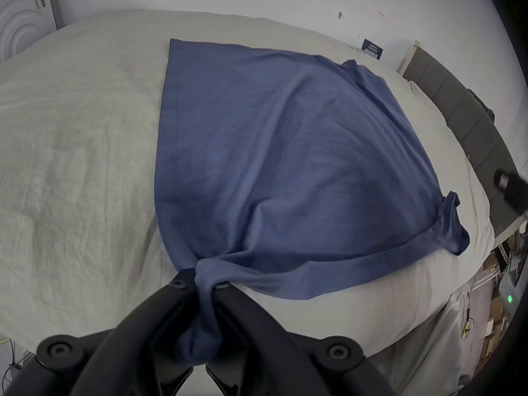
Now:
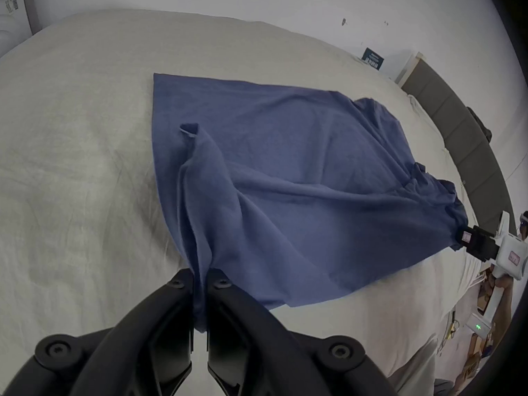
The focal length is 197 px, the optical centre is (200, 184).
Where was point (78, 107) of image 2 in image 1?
[110, 59]
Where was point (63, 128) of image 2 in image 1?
[98, 69]
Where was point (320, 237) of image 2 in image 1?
[305, 130]
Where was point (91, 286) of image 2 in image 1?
[105, 145]
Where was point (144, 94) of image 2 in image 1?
[162, 51]
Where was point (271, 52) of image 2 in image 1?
[269, 35]
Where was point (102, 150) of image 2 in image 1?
[129, 76]
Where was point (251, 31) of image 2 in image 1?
[253, 22]
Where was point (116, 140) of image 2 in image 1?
[140, 72]
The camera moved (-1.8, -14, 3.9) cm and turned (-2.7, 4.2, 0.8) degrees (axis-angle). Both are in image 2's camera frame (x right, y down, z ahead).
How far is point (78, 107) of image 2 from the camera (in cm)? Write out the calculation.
Match in image 1: (110, 59)
Lens distortion: too large to triangulate
Estimated depth: about 24.1 cm
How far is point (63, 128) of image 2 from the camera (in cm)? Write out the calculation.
Match in image 1: (98, 69)
Lens distortion: too large to triangulate
Estimated depth: about 22.0 cm
